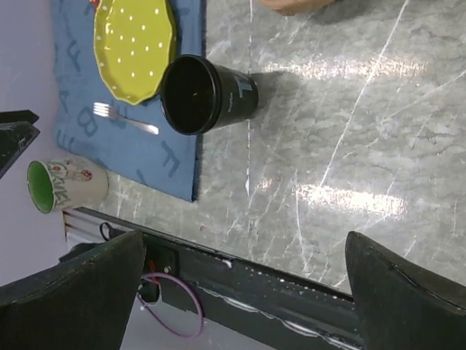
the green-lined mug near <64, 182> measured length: 0.151 m
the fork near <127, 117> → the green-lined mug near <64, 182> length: 0.168 m
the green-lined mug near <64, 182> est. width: 0.093 m
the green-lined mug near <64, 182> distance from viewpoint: 0.643 m
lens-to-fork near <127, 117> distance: 0.628 m
